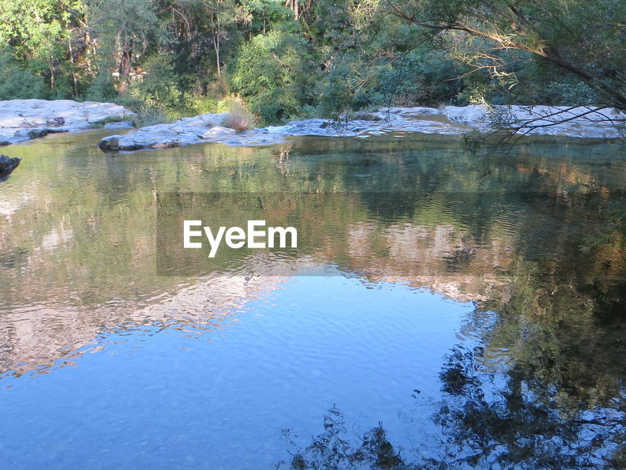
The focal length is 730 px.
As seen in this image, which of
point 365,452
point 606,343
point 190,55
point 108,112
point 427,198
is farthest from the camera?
point 190,55

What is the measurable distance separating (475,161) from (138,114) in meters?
13.7

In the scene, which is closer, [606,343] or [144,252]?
[606,343]

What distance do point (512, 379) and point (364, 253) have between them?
379 centimetres

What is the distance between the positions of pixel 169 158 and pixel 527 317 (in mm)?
11799

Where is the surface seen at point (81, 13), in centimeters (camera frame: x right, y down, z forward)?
(-981, -940, 3070)

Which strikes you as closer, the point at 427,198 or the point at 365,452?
the point at 365,452

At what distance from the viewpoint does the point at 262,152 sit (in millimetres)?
17894

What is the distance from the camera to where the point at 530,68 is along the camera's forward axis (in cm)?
714

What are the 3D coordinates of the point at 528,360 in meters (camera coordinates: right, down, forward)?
(1.80, 1.05, 6.09)

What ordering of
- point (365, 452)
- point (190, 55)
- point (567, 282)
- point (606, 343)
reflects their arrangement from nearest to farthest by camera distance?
point (365, 452)
point (606, 343)
point (567, 282)
point (190, 55)

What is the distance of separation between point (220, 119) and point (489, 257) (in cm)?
1534

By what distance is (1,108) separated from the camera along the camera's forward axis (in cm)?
2344

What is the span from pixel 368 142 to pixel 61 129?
9.85 m

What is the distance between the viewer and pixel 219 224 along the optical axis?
10685 mm

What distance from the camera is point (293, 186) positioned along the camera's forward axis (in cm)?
1348

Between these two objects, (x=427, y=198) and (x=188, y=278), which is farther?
(x=427, y=198)

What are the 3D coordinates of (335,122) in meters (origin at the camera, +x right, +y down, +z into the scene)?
(0.28, -1.38, 8.86)

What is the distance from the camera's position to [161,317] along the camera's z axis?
23.2 ft

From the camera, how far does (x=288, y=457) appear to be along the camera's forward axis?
4728mm

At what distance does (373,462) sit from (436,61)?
19.5 meters

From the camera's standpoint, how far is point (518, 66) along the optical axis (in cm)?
931

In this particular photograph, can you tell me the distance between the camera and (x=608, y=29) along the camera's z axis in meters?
6.13
